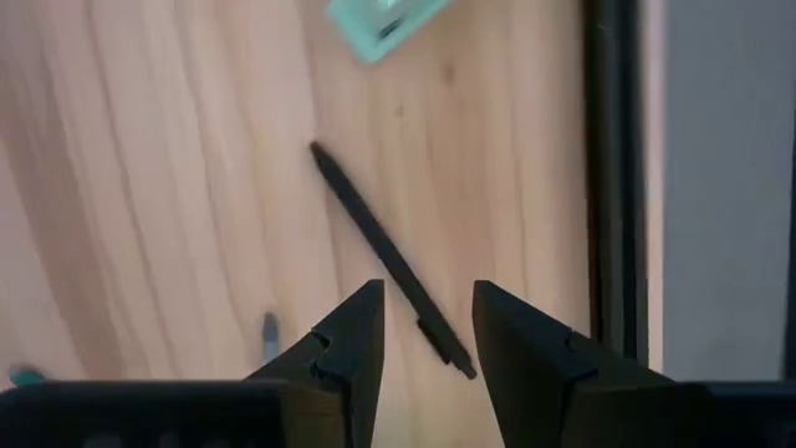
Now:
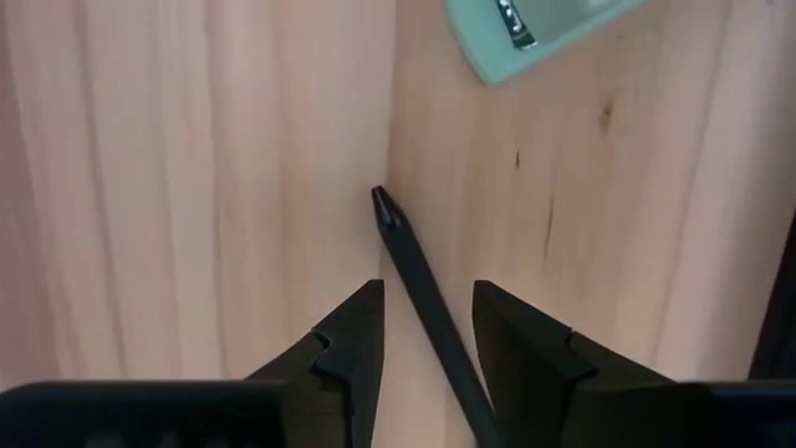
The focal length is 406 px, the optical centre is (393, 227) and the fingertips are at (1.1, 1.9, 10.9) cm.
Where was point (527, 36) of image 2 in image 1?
[384, 31]
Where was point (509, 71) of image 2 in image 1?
[378, 55]
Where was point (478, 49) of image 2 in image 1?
[357, 42]
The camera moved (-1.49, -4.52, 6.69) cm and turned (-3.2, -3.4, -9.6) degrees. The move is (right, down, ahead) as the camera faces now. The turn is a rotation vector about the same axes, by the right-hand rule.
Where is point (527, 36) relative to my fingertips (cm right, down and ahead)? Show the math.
Same point in image 1: (384, 31)
Lens distortion: small
Corrected for the turn = (384, 31) rotated by (3.2, 3.4, 9.6) degrees = (444, 5)
Shift in x = 444 - 527 = -83 px
Pixels from centre = 444 - 393 = 51 px
Depth = (focal length × move right - pixels from centre × move ahead) / shift = (406 × (-1.49) - 51 × 6.69) / (-83) = (-604.94 - 341.19) / (-83) = -946.13 / (-83) = 11.4 cm
Right of the camera = (x - centre x) × depth / focal length = (527 - 393) × 11.4 / 406 = 3.8 cm
Down from the camera = (y - centre y) × depth / focal length = (36 - 227) × 11.4 / 406 = -5.4 cm
Offset = (right, down, depth) - fingertips = (3.8, -5.4, 11.4) - (1.1, 1.9, 10.9) = (2.7, -7.3, 0.5) cm
Between the fingers? no
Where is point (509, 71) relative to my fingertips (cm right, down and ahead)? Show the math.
Same point in image 1: (378, 55)
Lens distortion: small
Corrected for the turn = (378, 55) rotated by (3.2, 3.4, 9.6) degrees = (434, 29)
Shift in x = 434 - 509 = -75 px
Pixels from centre = 434 - 393 = 41 px
Depth = (focal length × move right - pixels from centre × move ahead) / shift = (406 × (-1.49) - 41 × 6.69) / (-75) = (-604.94 - 274.29) / (-75) = -879.23 / (-75) = 11.7 cm
Right of the camera = (x - centre x) × depth / focal length = (509 - 393) × 11.7 / 406 = 3.3 cm
Down from the camera = (y - centre y) × depth / focal length = (71 - 227) × 11.7 / 406 = -4.5 cm
Offset = (right, down, depth) - fingertips = (3.3, -4.5, 11.7) - (1.1, 1.9, 10.9) = (2.2, -6.4, 0.8) cm
Between the fingers? no
